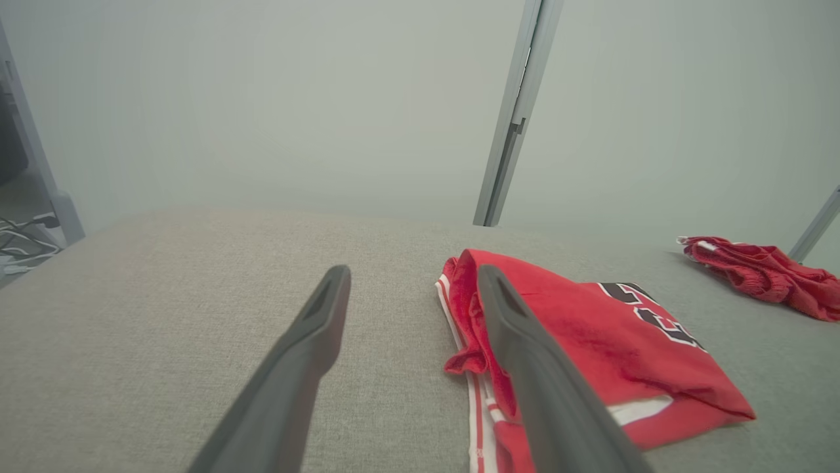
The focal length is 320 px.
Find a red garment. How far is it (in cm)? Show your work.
Position in the image: (765, 274)
Edges: (753, 296), (769, 246)
Size in the image = sqrt((769 - 753)^2 + (296 - 246)^2) = 52 px
Actual size: about 6.6 cm
Distance = focal length * actual size / size in the image = 320 * 6.6 / 52 = 40.6 cm
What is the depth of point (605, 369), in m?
0.22
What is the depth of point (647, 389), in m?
0.22
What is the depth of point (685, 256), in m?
0.50
